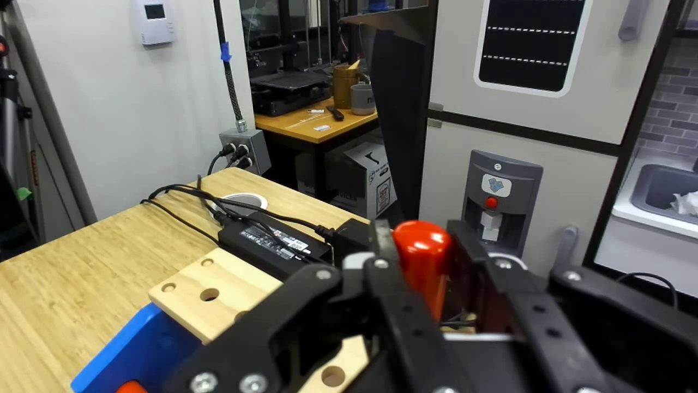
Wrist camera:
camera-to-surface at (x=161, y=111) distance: 1058 millimeters.
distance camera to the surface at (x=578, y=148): 534 millimeters.
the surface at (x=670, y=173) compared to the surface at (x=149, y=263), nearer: The surface at (x=149, y=263).
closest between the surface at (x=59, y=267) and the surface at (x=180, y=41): The surface at (x=59, y=267).
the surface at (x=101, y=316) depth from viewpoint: 447 millimeters.
